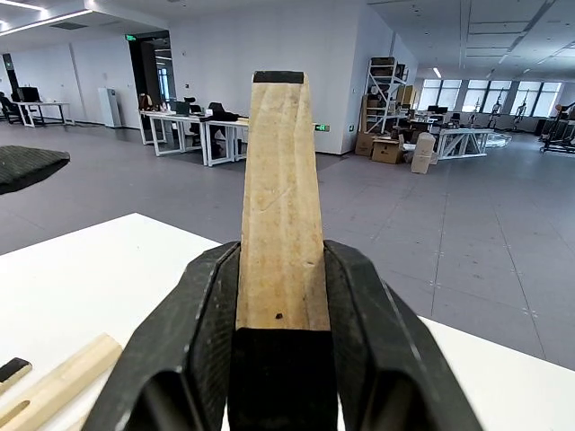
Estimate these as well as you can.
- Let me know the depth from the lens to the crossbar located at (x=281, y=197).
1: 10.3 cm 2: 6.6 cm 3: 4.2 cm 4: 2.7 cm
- 1
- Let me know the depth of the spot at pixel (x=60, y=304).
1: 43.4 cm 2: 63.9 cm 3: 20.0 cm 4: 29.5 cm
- 1
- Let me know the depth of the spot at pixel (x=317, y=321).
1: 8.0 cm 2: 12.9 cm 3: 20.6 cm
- 1
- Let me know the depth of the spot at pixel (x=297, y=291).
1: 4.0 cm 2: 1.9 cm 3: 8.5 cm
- 3
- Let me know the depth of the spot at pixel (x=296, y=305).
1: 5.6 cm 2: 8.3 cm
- 2
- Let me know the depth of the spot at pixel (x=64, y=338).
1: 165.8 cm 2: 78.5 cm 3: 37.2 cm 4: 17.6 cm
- 3
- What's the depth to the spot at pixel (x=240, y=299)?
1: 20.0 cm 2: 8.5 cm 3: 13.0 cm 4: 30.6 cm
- 2
